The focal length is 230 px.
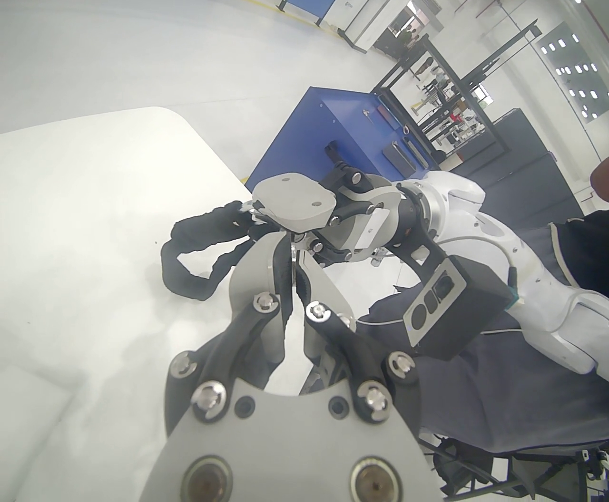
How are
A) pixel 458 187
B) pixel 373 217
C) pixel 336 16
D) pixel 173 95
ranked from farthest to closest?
pixel 336 16 > pixel 173 95 > pixel 458 187 > pixel 373 217

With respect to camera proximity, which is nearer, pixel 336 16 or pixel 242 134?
pixel 242 134

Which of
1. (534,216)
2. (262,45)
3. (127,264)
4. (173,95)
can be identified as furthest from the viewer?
(534,216)

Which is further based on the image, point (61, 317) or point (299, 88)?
point (299, 88)

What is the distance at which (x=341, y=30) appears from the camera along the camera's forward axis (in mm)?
5045

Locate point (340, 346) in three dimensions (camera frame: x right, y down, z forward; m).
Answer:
(0.016, 0.034, 0.079)

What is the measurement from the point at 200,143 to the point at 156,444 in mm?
520

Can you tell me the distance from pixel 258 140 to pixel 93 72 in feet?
3.248

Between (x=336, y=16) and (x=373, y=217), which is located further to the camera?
(x=336, y=16)

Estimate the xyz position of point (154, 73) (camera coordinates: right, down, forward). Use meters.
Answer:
(-0.896, -1.125, 1.360)

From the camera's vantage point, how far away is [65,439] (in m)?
0.206

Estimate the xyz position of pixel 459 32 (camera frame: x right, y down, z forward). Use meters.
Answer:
(3.639, -4.864, 4.515)

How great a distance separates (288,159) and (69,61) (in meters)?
1.464

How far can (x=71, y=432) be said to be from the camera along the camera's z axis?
8.33 inches

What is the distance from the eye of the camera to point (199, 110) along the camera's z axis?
4.726 ft

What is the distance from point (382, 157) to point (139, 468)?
80.4 cm

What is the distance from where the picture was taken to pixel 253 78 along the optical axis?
6.660ft

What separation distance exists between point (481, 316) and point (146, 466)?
36.1 centimetres

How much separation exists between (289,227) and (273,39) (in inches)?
148.32

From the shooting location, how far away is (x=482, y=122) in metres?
1.163

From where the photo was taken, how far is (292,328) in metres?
0.425

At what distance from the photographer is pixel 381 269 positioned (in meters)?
1.900

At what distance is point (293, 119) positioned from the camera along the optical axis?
1.919ft
